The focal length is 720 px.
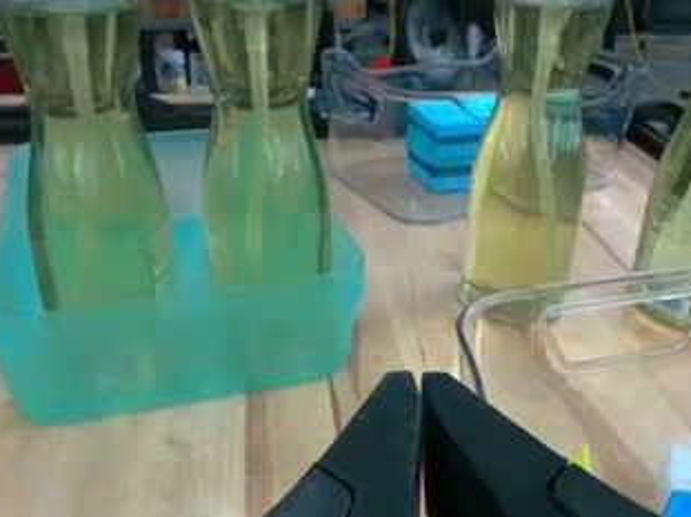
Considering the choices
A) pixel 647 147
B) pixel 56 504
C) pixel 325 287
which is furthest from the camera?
pixel 647 147

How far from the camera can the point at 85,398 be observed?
0.35 m

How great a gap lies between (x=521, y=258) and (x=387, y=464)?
0.37m

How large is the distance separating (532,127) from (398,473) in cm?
35.2

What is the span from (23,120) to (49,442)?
48.1cm

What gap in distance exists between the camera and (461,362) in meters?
0.40

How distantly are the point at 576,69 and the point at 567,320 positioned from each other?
0.493 feet

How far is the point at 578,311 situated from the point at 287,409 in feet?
0.66

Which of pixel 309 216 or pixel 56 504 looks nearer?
pixel 56 504

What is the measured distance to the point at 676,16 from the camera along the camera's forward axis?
4.03m

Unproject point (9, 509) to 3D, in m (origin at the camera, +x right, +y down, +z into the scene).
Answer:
(-0.141, 0.106, 0.303)

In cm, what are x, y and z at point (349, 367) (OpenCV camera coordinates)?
(0.3, 6.0, 39.6)

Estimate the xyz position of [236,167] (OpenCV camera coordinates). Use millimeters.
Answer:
(-52, -43, 352)

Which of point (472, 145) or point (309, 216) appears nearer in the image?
point (309, 216)

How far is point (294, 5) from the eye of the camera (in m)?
0.32

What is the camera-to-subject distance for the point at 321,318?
36.0 cm

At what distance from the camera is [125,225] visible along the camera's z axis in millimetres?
353

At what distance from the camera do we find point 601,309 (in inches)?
17.90

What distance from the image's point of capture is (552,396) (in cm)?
37.7

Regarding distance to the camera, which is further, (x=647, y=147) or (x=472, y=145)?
(x=647, y=147)

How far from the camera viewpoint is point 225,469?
327 millimetres

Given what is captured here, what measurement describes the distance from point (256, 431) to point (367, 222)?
25.2 cm

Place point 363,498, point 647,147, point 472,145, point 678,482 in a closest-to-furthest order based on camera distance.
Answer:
point 363,498
point 678,482
point 472,145
point 647,147
